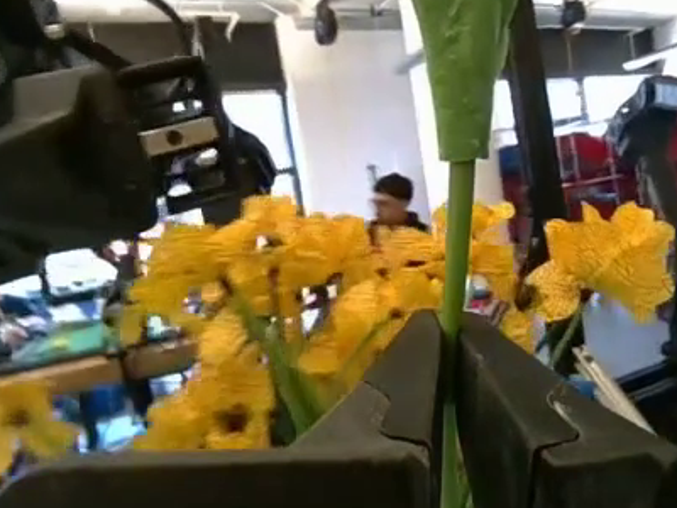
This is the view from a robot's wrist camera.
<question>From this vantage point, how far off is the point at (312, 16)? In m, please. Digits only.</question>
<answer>4.50</answer>
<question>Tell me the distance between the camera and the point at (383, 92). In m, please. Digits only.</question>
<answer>4.72</answer>
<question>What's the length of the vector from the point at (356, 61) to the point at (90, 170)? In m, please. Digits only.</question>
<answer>4.78</answer>
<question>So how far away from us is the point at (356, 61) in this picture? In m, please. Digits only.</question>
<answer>4.67</answer>
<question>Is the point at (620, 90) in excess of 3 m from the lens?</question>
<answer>yep</answer>
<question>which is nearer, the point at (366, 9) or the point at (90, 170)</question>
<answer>point at (90, 170)</answer>
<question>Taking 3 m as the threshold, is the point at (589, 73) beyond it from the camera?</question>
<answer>yep</answer>
